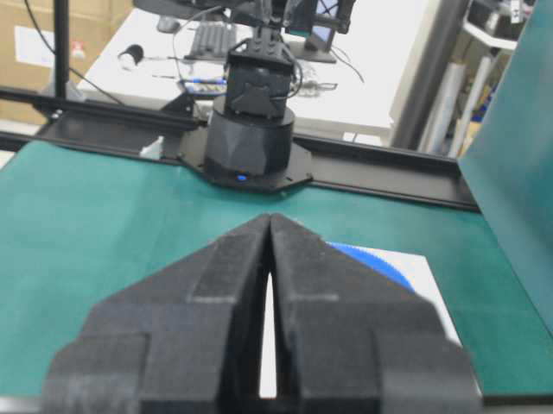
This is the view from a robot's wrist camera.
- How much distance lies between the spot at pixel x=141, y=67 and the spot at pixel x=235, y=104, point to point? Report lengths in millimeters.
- roughly 591 mm
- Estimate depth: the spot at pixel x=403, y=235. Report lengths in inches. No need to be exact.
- roughly 27 in
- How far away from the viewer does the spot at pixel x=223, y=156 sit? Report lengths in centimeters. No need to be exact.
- roughly 72 cm
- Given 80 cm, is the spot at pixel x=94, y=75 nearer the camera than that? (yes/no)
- no
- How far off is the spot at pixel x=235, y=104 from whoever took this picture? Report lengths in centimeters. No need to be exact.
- roughly 67 cm
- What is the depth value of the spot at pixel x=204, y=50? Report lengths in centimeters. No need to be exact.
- roughly 125 cm
